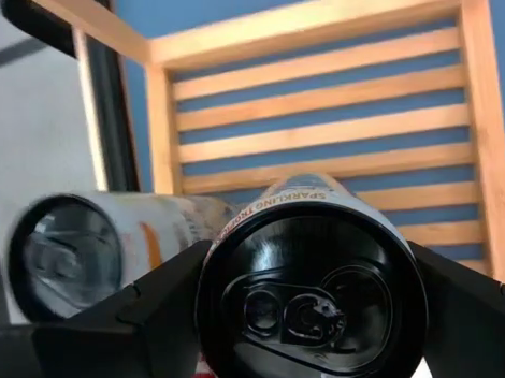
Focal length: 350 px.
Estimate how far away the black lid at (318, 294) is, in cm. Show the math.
Physical span ≈ 5.3 cm
Edge pixels: (198, 294), (423, 294)
Apparent span = 423 − 198 = 225 px
Distance from the camera = focal length × physical span / apparent span = 350 × 5.3 / 225 = 8.2 cm
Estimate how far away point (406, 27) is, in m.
0.247
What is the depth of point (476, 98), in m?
0.226
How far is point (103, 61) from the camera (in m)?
0.306
